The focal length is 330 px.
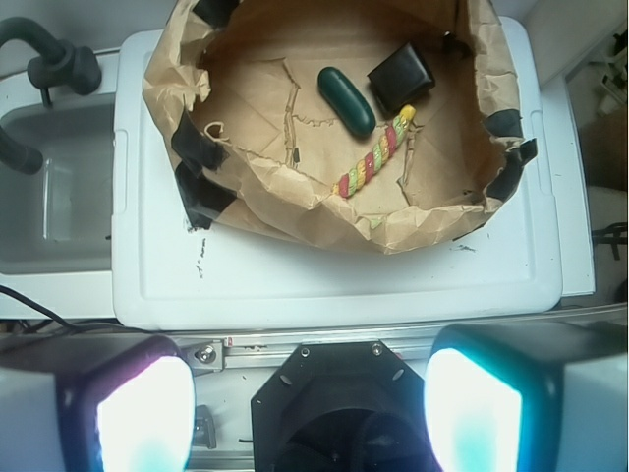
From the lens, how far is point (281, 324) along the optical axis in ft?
0.959

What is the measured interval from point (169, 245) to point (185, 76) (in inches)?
6.00

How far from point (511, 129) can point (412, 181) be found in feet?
0.334

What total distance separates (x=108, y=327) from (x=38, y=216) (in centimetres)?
14.1

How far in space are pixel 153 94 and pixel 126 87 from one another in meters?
0.139

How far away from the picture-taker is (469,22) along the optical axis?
0.660 feet

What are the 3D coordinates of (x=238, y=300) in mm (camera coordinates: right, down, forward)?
(-55, 54, 294)

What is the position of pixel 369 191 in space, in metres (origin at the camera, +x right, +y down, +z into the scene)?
(0.064, -0.045, 0.297)

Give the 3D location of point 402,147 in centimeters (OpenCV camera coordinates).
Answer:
(9.6, -8.6, 29.9)

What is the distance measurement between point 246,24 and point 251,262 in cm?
22.1

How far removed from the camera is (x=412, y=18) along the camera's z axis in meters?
0.287

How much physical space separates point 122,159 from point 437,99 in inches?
12.12

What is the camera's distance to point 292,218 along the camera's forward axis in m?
0.222

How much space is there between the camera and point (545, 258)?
0.295 m

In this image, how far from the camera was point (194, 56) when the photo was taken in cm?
21.8

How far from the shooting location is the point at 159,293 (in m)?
0.296

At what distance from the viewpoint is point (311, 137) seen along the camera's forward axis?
30.2cm

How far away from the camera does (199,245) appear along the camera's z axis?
0.299 metres
